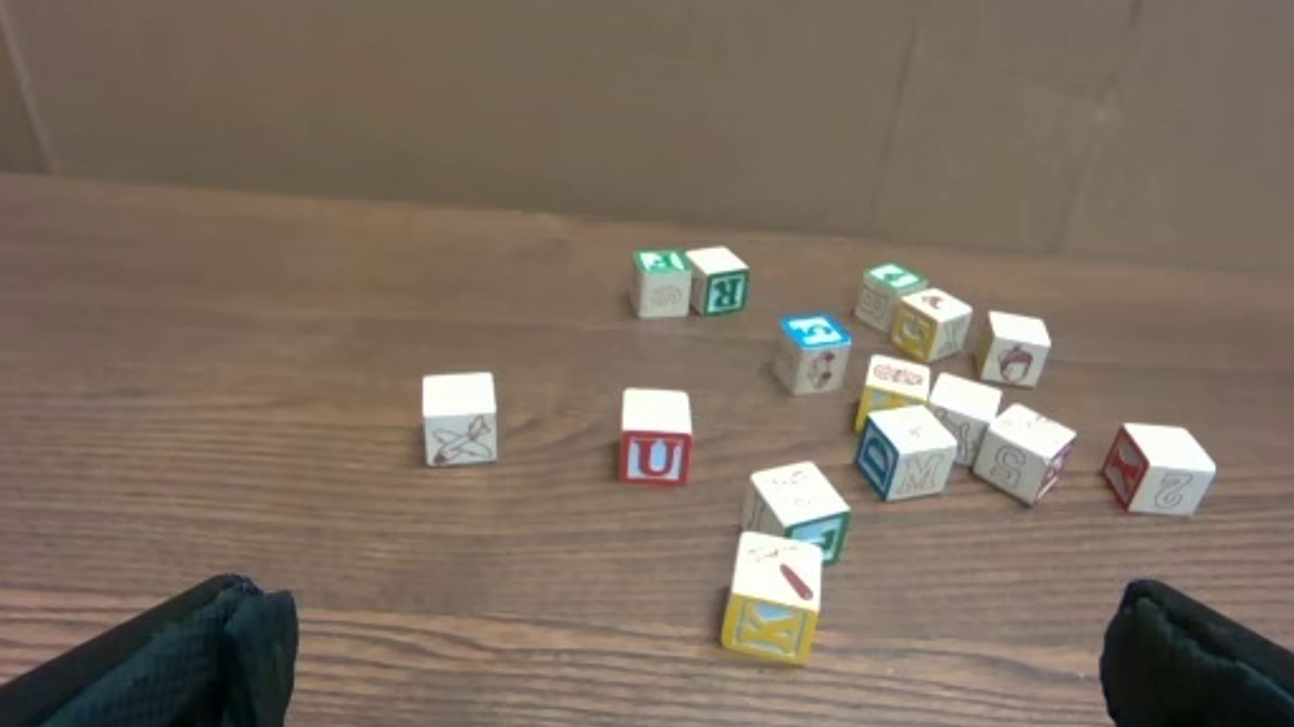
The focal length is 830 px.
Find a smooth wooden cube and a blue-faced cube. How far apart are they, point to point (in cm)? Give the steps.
Smooth wooden cube: at (457, 393), depth ~ 35.4 cm
Blue-faced cube: at (796, 507), depth ~ 31.2 cm
Difference across the image ~ 14.5 cm
Depth difference = 35.4 - 31.2 = 4.2 cm
Distance = sqrt(difference across the image**2 + depth difference**2) = sqrt(14.5**2 + 4.2**2) = 15.1 cm
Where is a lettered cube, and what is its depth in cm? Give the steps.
Position in the image: (773, 609)
Edges: (763, 656), (786, 541)
Size in the image = sqrt((786 - 763)**2 + (656 - 541)**2) = 117 px
Actual size ~ 3.9 cm
Distance = focal length * actual size / size in the image = 830 * 3.9 / 117 = 27.7 cm
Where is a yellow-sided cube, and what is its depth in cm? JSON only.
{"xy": [897, 378], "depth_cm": 39.4}
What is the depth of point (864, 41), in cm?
55.5
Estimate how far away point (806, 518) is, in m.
0.308
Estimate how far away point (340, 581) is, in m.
0.300
